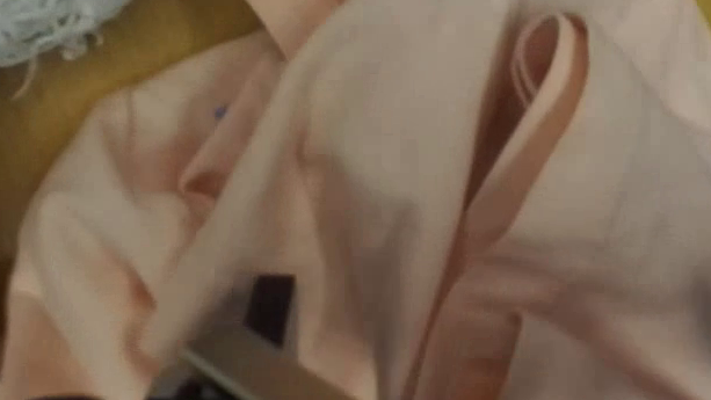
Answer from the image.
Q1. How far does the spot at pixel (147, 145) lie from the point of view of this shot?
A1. About 17.8 centimetres.

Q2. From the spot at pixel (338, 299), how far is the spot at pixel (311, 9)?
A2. It comes to 6.2 centimetres.

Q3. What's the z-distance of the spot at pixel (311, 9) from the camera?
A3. About 17.6 centimetres from the camera.

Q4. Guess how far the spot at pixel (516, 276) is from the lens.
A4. Looks like 15.6 centimetres.

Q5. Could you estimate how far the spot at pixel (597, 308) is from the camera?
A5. I'd say 15.5 centimetres.

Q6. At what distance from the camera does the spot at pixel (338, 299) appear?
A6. Around 15.3 centimetres.

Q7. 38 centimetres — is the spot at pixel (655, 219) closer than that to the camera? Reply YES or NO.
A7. YES

